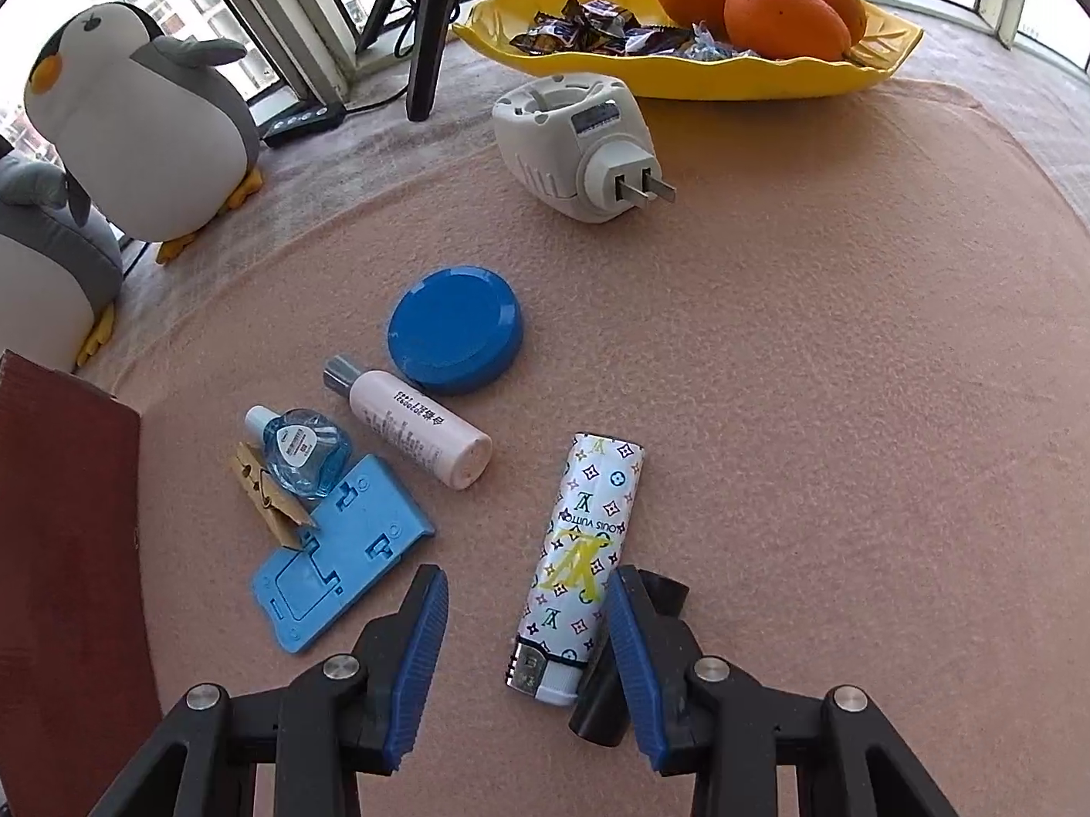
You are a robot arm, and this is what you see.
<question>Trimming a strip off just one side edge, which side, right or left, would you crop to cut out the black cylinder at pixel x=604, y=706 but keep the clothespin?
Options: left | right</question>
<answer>right</answer>
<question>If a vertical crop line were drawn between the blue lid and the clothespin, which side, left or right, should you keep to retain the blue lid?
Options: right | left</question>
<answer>right</answer>
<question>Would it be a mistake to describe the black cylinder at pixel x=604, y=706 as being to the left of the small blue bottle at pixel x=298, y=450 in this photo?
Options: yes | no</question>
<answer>yes</answer>
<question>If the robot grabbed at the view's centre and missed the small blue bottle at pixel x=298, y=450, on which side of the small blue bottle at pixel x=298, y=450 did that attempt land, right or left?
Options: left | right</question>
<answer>right</answer>
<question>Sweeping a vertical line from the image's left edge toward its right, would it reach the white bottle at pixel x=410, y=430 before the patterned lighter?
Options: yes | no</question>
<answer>yes</answer>
